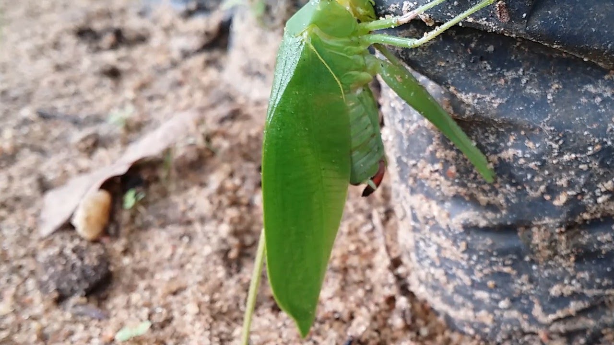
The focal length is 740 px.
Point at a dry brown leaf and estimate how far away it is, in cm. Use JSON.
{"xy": [96, 178], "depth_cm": 20.6}
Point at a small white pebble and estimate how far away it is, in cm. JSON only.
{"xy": [92, 214], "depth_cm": 19.4}
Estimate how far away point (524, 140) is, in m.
0.139
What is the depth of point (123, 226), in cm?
19.7
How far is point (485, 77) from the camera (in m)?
0.134
